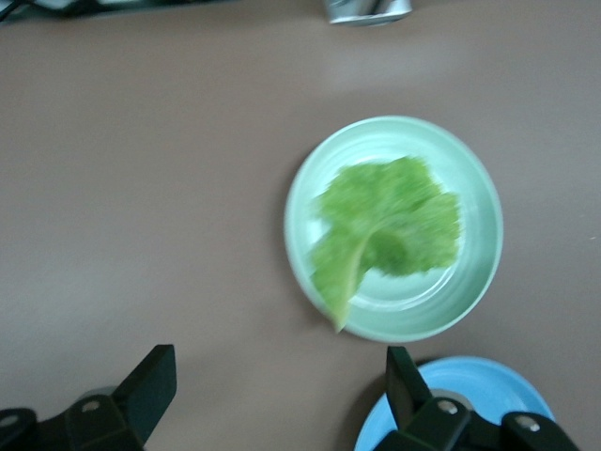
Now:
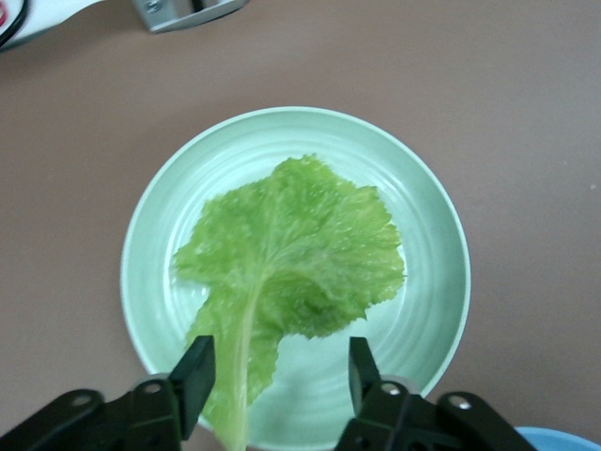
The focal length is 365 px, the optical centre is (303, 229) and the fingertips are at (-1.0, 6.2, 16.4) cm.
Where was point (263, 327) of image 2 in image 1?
[363, 260]
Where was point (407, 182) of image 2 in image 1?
[476, 196]
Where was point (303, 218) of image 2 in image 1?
[404, 199]
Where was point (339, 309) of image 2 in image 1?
[411, 265]
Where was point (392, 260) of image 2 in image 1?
[450, 246]
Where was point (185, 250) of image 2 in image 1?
[322, 196]
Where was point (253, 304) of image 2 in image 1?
[362, 245]
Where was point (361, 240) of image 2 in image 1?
[437, 226]
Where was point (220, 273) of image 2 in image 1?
[343, 218]
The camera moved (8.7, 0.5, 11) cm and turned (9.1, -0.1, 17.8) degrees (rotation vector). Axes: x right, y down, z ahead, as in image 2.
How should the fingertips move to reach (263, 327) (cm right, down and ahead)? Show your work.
In image 1: (363, 260)
Lens distortion: small
With the camera's turn undone = (363, 260) rotated by (-9.1, 0.1, -17.8) degrees = (381, 298)
Disparity in x = 381 - 263 = 118 px
Pixels from centre = 381 - 303 = 78 px
Depth = (focal length · move right - pixels from centre · move ahead) / disparity = (365 · 8.7 - 78 · 11) / 118 = (3175.5 - 858) / 118 = 2317.5 / 118 = 19.6 cm
Right of the camera = (x - centre x) · depth / focal length = (263 - 303) · 19.6 / 365 = -2.1 cm
Down from the camera = (y - centre y) · depth / focal length = (327 - 229) · 19.6 / 365 = 5.3 cm
From the fingertips = (right, down, depth) - fingertips = (-2.1, 5.3, 19.6) - (-1.0, 6.2, 16.4) = (-1.1, -0.9, 3.2) cm
Between the fingers? no
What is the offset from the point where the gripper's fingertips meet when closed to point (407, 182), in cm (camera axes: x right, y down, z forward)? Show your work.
In image 1: (476, 196)
Lens distortion: small
With the camera's turn undone = (476, 196) rotated by (-9.1, 0.1, -17.8) degrees = (465, 202)
Disparity in x = 465 - 407 = 58 px
Pixels from centre = 465 - 303 = 162 px
Depth = (focal length · move right - pixels from centre · move ahead) / disparity = (365 · 8.7 - 162 · 11) / 58 = (3175.5 - 1782) / 58 = 1393.5 / 58 = 24.0 cm
Right of the camera = (x - centre x) · depth / focal length = (407 - 303) · 24.0 / 365 = 6.8 cm
Down from the camera = (y - centre y) · depth / focal length = (182 - 229) · 24.0 / 365 = -3.1 cm
From the fingertips = (right, down, depth) - fingertips = (6.8, -3.1, 24.0) - (-1.0, 6.2, 16.4) = (7.8, -9.3, 7.6) cm
Between the fingers? no
